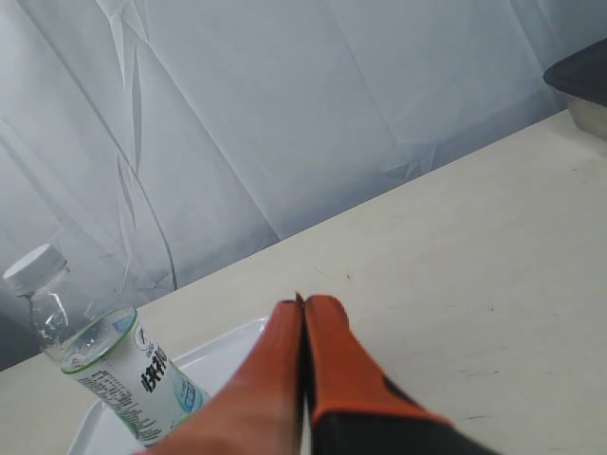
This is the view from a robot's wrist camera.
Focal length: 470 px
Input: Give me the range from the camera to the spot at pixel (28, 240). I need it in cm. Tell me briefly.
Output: The depth is 76.8 cm.
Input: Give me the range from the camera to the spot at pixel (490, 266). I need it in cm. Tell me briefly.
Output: The depth is 41.6 cm.
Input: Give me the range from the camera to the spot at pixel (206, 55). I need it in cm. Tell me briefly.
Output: The depth is 62.9 cm.
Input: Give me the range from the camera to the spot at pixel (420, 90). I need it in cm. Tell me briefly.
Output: The depth is 65.0 cm.
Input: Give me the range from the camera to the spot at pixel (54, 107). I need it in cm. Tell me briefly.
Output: The depth is 66.2 cm.
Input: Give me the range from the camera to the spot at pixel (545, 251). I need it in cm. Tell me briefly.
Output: The depth is 40.1 cm.
